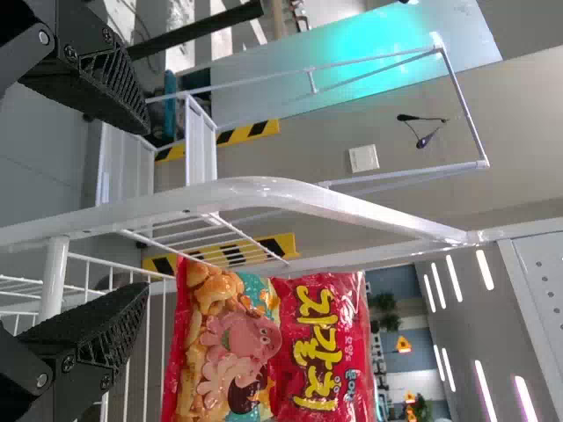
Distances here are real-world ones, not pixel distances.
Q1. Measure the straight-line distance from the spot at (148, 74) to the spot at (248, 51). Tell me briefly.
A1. Just about 0.7 meters.

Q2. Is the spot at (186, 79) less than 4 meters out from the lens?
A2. yes

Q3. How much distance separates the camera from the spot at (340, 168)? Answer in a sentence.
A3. That's 1.6 meters.

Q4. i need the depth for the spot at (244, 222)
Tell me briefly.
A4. Approximately 1.6 meters.

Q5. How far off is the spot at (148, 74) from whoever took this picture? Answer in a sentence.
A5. The camera is 2.1 meters from the spot at (148, 74).

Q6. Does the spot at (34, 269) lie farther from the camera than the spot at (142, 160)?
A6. no

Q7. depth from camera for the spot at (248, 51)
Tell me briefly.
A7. Close to 2.0 meters.

